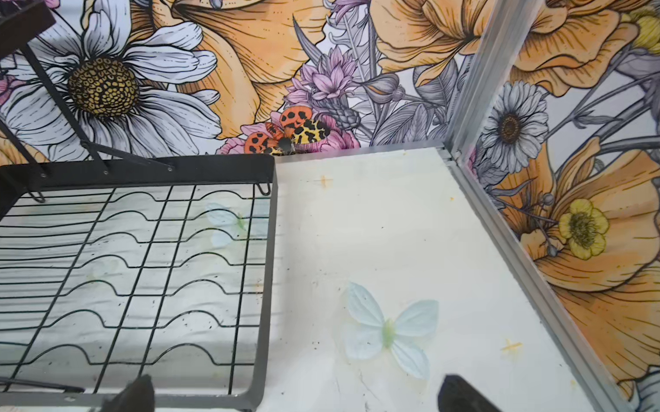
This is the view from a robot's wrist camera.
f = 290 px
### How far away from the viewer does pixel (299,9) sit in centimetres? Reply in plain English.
Roughly 39.0 cm from the viewpoint.

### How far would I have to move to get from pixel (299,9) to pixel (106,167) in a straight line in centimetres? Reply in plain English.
Approximately 33.3 cm.

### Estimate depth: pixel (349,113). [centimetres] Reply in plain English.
50.8 cm, roughly.

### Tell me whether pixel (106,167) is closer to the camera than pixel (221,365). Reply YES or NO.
NO

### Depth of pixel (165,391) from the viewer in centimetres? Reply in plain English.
Estimated at 24.9 cm.

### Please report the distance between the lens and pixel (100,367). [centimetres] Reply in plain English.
Maybe 25.4 cm.

